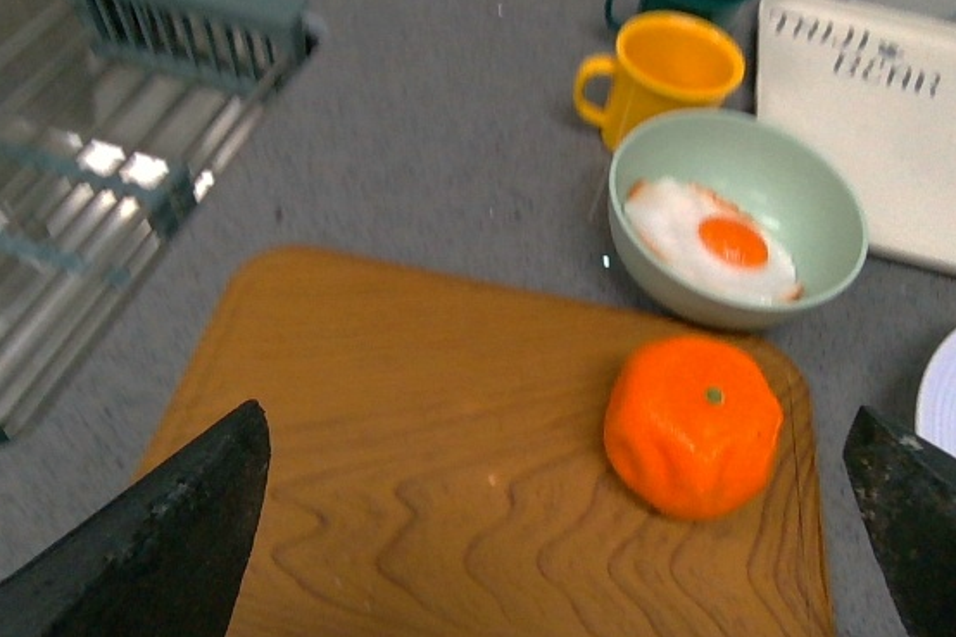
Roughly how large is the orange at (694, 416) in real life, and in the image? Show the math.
Actual size ~ 7.4 cm
Endpoints: (670, 515), (714, 339)
Size in pixels = sqrt((714 - 670)**2 + (515 - 339)**2) = 181 px
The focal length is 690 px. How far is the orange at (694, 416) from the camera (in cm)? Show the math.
Distance = focal length * actual size / size in pixels = 690 * 7.4 / 181 = 28.2 cm
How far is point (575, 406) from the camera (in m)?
0.325
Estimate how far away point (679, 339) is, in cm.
29.2
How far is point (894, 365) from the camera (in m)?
0.375
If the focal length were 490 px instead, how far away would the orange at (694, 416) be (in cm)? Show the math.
Distance = focal length * actual size / size in pixels = 490 * 7.4 / 181 = 20.0 cm
